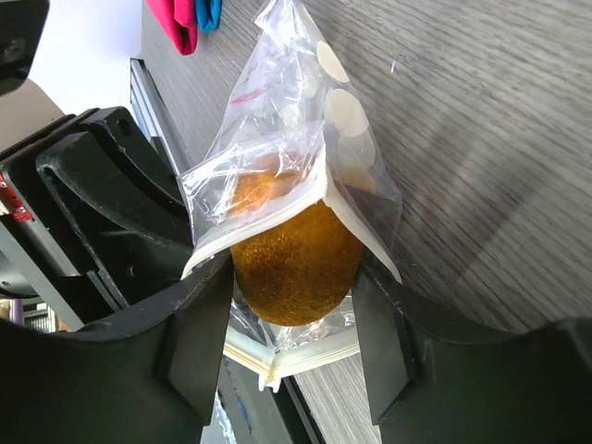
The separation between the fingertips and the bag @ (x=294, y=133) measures 5 centimetres.
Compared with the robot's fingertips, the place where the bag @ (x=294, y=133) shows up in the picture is higher.
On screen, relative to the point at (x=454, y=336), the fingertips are higher.
